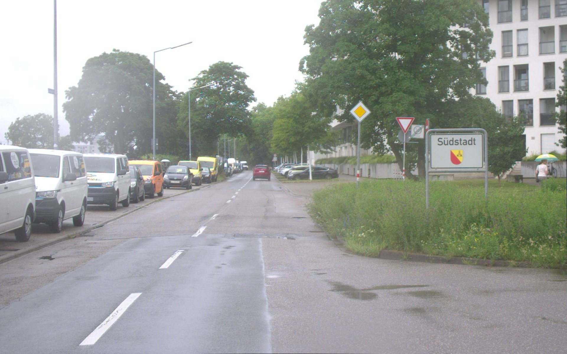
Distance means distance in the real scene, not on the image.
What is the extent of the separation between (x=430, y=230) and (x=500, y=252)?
175 centimetres

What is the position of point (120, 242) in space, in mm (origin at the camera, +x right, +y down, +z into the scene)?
(-3277, 1400, 20651)

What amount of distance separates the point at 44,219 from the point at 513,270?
10.8m

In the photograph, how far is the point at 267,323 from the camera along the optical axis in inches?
372

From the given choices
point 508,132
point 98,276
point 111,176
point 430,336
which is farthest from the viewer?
point 508,132

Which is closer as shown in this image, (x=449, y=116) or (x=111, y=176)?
(x=111, y=176)

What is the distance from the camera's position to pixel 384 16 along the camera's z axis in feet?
184

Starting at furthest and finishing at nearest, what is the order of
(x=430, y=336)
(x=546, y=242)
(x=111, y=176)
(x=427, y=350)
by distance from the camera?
(x=111, y=176) > (x=546, y=242) > (x=430, y=336) > (x=427, y=350)

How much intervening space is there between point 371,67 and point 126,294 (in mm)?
43877

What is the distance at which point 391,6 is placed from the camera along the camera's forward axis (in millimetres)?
56244

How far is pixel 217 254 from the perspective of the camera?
1713 centimetres

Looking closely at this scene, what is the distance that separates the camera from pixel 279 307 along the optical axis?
34.8 feet

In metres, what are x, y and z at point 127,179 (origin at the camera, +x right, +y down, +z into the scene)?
(-5.40, 0.22, 35.46)

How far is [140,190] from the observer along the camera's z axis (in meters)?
41.2

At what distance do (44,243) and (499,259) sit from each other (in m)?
9.69

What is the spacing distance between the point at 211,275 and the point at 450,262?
3928mm

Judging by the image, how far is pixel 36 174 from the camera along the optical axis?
826 inches

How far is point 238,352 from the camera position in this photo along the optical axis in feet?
26.2

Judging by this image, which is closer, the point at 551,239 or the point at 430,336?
the point at 430,336

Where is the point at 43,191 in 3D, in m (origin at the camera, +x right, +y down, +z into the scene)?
(-5.05, 0.39, 21.49)

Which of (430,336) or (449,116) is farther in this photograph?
(449,116)

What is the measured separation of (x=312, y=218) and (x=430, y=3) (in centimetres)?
3014

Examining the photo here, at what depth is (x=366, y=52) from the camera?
181 ft
